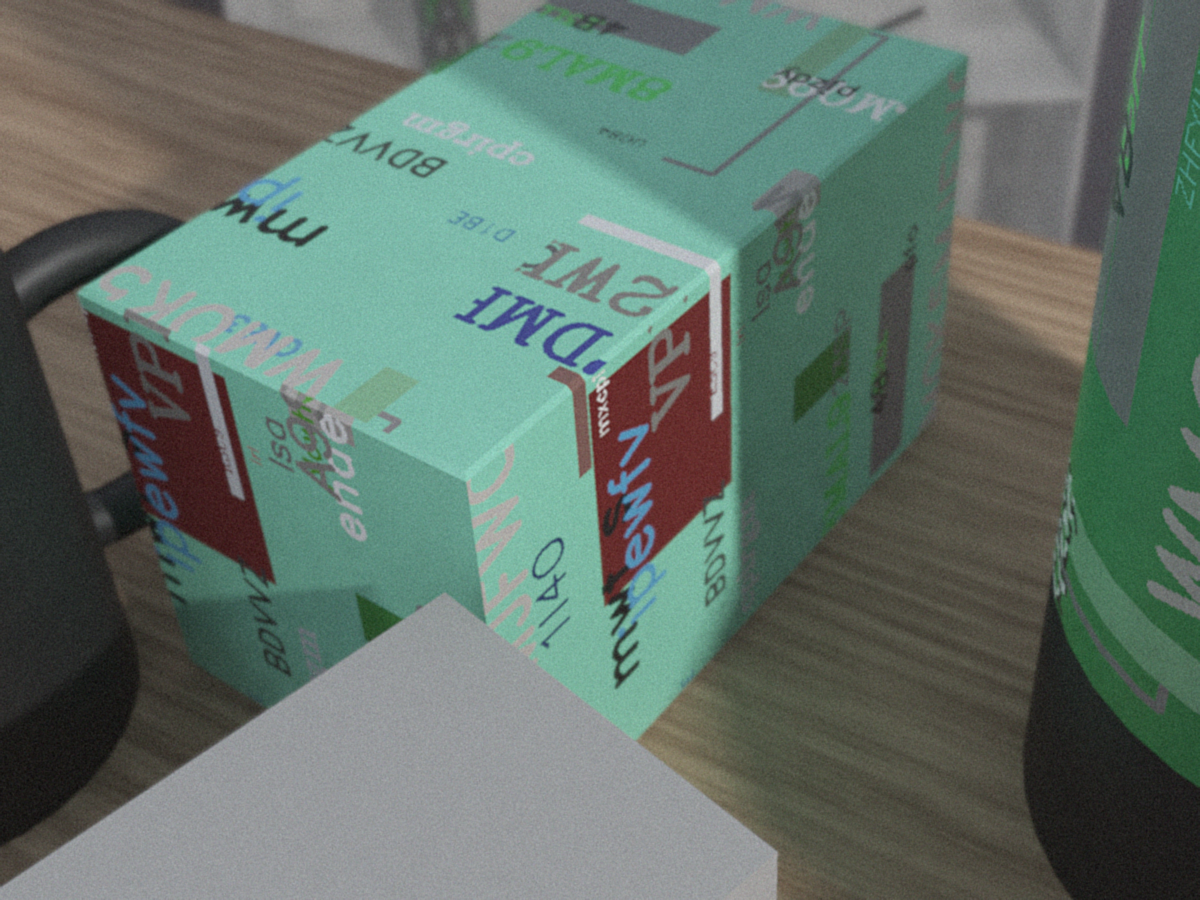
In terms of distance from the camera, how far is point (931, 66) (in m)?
0.27

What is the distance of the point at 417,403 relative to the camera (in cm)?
20.7

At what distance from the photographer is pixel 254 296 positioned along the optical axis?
0.23 metres

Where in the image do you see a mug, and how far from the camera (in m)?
[59,540], 0.243 m

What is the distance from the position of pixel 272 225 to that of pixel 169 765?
8.7 cm

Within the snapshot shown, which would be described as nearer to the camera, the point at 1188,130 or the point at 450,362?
the point at 1188,130

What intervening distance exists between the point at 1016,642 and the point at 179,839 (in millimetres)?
146

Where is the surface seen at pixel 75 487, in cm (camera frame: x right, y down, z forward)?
(-7.8, 0.6, 25.1)

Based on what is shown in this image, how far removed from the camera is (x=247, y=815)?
182 mm

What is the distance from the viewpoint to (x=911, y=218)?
27.3 cm

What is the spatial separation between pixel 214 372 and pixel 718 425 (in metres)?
0.07

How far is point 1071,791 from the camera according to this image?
22.7 cm

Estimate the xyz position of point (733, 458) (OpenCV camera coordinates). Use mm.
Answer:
(20, 1, 252)

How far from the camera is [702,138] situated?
25.2 cm

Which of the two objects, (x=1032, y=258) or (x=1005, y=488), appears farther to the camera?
(x=1032, y=258)

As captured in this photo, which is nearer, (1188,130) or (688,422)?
(1188,130)

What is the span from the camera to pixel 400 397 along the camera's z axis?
20.8 centimetres

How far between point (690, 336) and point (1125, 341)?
62 mm
